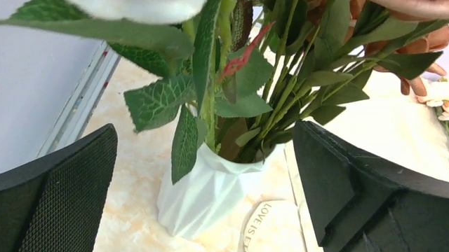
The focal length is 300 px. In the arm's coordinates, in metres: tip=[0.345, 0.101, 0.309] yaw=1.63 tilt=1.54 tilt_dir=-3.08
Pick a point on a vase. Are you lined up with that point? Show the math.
Vase: at (196, 201)
Going straight down, the gripper lands at: (163, 247)
Offset right in the picture ≈ 0.014 m
Offset up in the picture ≈ 0.006 m
Picture right, in the arm's axes = (cos(yaw), sin(yaw)) = (cos(1.63), sin(1.63)) = (-0.059, 0.998)
Picture up, in the arm's axes = (-sin(yaw), cos(yaw)) = (-0.998, -0.059)
Move = offset right × picture right + offset up × picture up = 0.014 × (-0.059, 0.998) + 0.006 × (-0.998, -0.059) = (-0.007, 0.014) m
Target = tip + move = (0.345, 0.101) + (-0.007, 0.014) = (0.338, 0.115) m
Distance to move = √((-0.007)² + 0.014²) = 0.016 m
Lined up (within 0.02 m)? 0.016 < 0.02, so yes
